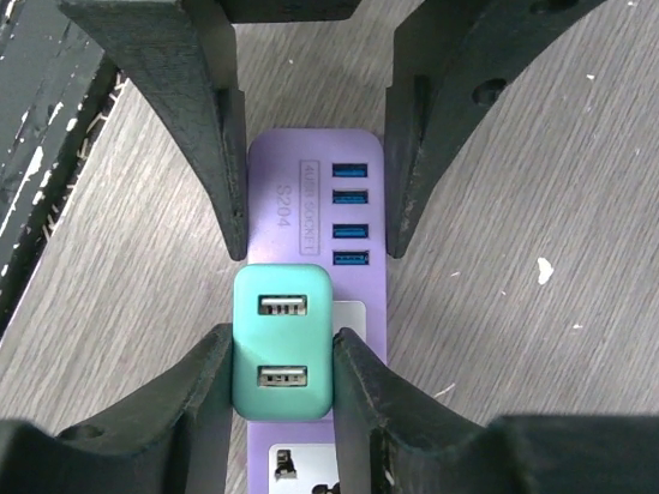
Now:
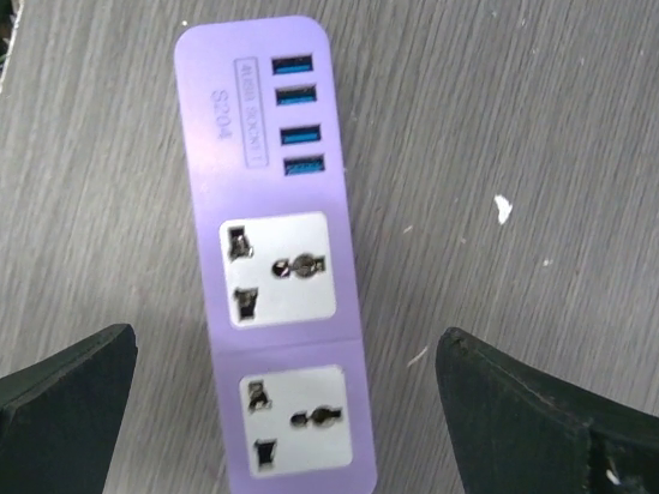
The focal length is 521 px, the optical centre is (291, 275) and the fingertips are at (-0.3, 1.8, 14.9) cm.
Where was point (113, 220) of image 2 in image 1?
[197, 220]
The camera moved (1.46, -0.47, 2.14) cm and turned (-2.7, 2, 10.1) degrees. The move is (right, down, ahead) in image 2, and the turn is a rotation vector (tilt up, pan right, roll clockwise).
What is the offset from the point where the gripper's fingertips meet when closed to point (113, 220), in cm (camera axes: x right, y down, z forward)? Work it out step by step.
In image 1: (197, 220)
Lens distortion: small
Without the rotation = (197, 220) rotated by (2.7, -2, -10.1) degrees = (167, 214)
Parallax in x = 167 - 113 = 54 px
Pixels from centre = 167 - 291 = -124 px
Depth = (focal length · move right - pixels from centre · move ahead) / parallax = (521 · 1.46 - (-124) · 2.14) / 54 = (760.66 - (-265.36)) / 54 = 1026.02 / 54 = 19.0 cm
Right of the camera = (x - centre x) · depth / focal length = (113 - 291) · 19.0 / 521 = -6.5 cm
Down from the camera = (y - centre y) · depth / focal length = (220 - 275) · 19.0 / 521 = -2.0 cm
From the fingertips = (right, down, depth) - fingertips = (-6.5, -2.0, 19.0) - (-0.3, 1.8, 14.9) = (-6.2, -3.8, 4.1) cm
Between the fingers? no
